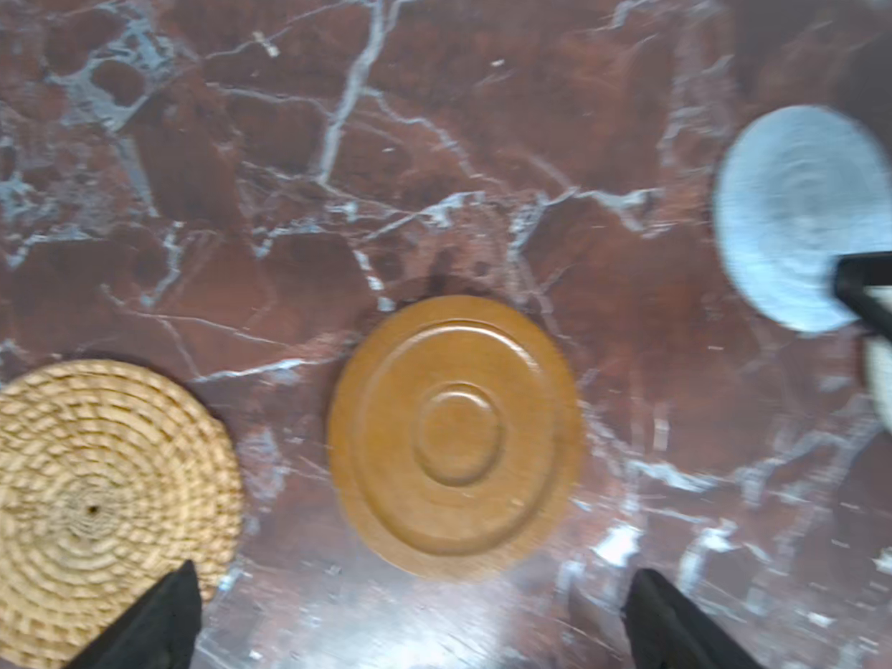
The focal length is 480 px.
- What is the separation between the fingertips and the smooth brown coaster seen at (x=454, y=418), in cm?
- roughly 11.2 cm
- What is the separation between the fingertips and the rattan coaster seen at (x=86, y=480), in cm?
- roughly 14.7 cm
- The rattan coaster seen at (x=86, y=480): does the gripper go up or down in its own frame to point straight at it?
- down
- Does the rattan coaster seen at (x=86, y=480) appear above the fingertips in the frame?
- yes
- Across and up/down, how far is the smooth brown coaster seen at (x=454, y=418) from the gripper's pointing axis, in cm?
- right by 2.0 cm, then down by 3.7 cm
